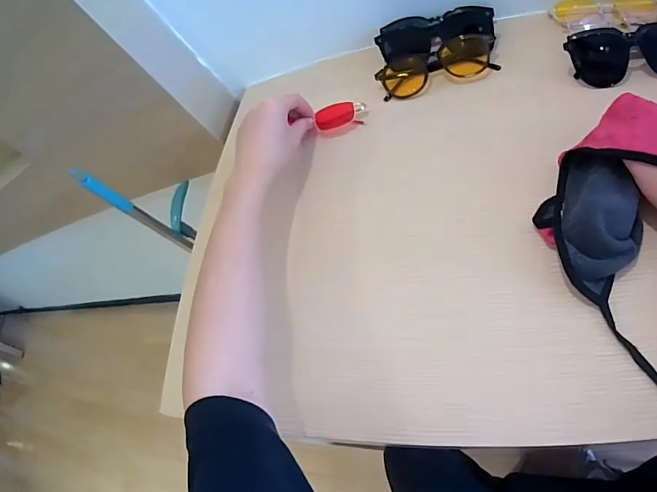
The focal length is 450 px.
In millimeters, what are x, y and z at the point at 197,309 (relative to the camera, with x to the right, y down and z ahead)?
(-110, 50, 361)

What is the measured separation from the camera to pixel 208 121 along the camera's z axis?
65.2cm

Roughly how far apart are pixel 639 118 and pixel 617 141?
27 mm

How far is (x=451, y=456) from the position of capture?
65.4cm

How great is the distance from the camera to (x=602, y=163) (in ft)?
1.01

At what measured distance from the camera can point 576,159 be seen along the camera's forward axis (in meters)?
0.33

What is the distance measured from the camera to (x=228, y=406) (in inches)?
12.01

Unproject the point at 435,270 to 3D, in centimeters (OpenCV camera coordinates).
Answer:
(9.2, 2.1, 38.1)

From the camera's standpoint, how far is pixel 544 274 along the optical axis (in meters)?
0.33

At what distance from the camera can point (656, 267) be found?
0.933ft

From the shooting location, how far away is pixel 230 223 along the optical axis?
1.364 ft

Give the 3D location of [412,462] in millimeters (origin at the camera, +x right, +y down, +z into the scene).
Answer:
(121, 337, 637)

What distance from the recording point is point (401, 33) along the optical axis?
1.633 ft
